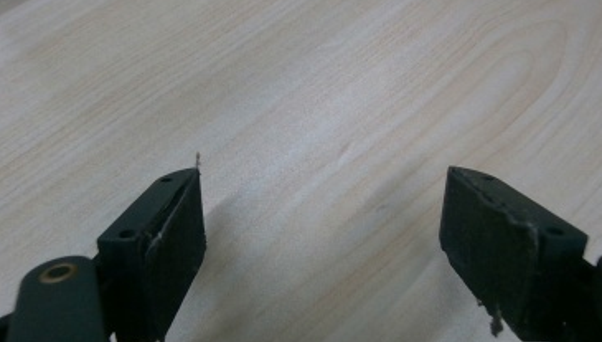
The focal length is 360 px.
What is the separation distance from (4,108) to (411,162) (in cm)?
14.3

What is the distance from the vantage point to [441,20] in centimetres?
14.3

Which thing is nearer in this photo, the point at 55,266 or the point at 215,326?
the point at 55,266

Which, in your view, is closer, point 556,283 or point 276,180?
point 556,283

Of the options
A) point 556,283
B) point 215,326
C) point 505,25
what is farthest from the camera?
point 505,25

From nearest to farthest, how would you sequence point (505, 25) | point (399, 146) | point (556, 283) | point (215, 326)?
point (556, 283) → point (215, 326) → point (399, 146) → point (505, 25)

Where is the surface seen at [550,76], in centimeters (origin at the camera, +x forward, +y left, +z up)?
(13.5, -9.4, 3.6)

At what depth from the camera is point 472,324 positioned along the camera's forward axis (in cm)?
10.4

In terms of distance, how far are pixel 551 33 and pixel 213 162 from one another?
0.464 ft

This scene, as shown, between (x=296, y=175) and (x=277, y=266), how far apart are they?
0.03 metres

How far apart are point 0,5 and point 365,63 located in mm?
146

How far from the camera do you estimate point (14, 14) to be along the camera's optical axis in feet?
0.45

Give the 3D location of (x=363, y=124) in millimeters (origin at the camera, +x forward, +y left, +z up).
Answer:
(125, -22, 16)

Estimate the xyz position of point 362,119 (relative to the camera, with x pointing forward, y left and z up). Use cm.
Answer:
(12.6, -2.1, 1.8)

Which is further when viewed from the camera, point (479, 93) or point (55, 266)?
point (479, 93)

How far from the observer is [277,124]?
0.407ft

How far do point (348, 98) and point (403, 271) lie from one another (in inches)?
2.42

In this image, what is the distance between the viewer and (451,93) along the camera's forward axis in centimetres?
13.1

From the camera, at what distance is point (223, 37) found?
137mm

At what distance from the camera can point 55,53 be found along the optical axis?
0.13 metres

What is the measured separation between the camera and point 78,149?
0.12 m

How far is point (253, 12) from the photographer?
0.14 metres

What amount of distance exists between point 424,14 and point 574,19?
2.44 inches
